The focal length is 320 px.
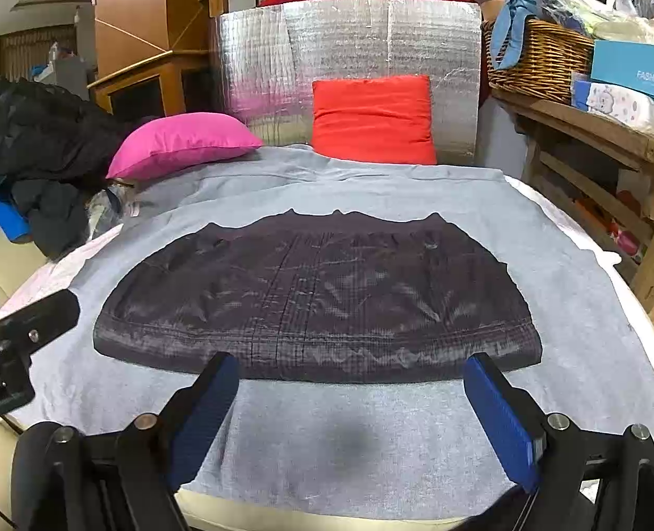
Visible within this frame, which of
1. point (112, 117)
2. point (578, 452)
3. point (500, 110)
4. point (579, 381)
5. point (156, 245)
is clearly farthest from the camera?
point (500, 110)

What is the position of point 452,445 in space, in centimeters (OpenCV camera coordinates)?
(10.9, 16.0, 23.9)

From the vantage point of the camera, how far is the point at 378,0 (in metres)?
0.821

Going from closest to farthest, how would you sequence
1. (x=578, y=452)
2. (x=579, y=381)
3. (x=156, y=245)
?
(x=578, y=452), (x=579, y=381), (x=156, y=245)

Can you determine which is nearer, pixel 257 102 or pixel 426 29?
pixel 426 29

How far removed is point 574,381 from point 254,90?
4.183 feet

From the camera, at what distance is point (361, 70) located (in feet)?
3.263

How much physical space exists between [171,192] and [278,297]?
0.589 meters

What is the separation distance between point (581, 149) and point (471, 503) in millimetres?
1145

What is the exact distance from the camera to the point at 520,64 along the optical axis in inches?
23.66

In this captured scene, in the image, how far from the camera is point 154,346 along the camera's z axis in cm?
32.6

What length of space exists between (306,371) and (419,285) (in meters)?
0.160

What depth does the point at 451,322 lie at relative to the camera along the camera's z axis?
0.309m

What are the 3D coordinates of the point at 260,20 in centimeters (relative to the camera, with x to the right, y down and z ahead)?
(-25.8, -88.9, 90.6)

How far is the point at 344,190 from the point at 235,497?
63.8 cm

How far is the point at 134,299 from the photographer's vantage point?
370 mm

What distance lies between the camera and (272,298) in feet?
1.187

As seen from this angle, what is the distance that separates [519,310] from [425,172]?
580 millimetres

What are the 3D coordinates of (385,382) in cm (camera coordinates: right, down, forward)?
(5.5, 11.4, 29.4)

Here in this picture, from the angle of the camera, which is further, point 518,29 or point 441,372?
point 518,29

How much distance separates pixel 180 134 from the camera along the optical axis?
0.691 m

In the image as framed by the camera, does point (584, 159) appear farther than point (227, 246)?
Yes

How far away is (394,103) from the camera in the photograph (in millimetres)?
955
